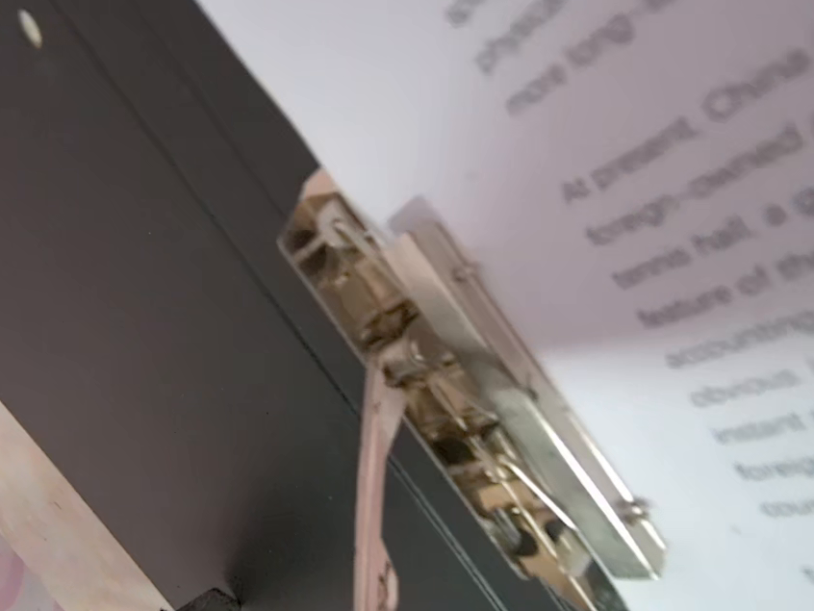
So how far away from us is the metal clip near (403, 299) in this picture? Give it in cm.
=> 11.0
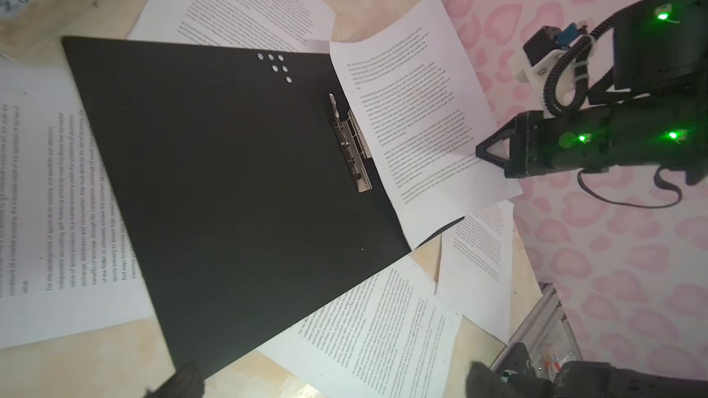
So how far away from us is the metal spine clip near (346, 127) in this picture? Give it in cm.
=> 39.8
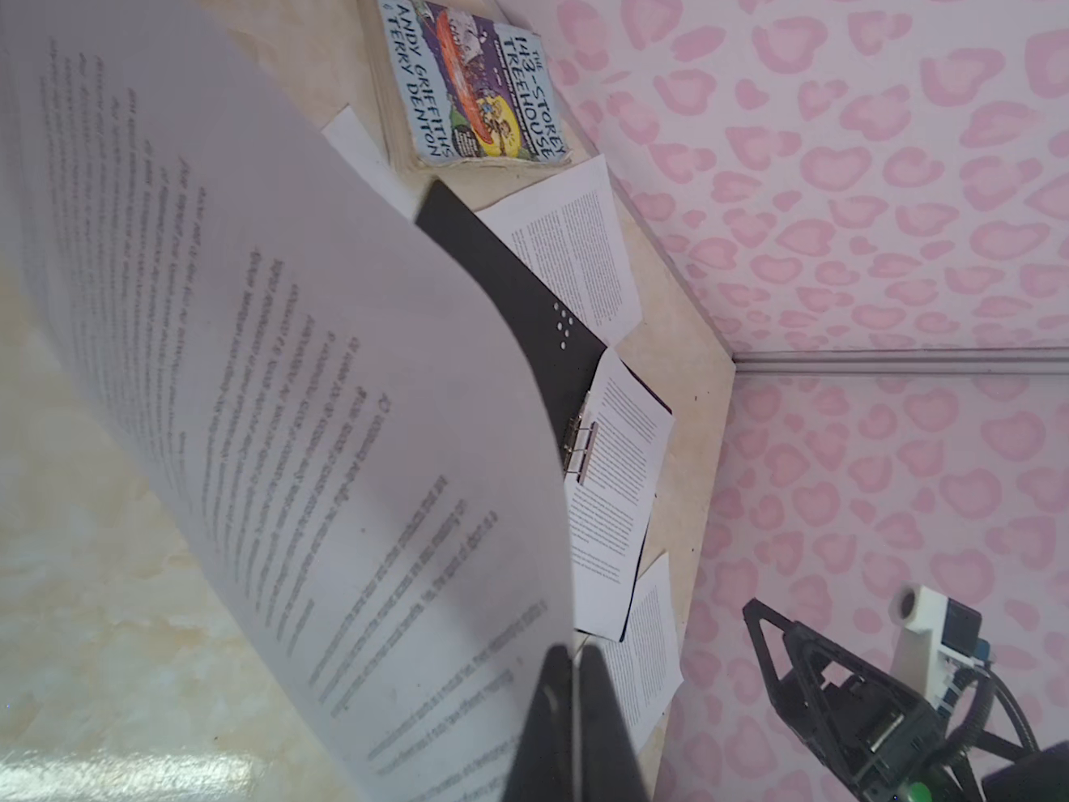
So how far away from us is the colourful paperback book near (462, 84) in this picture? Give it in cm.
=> 46.8
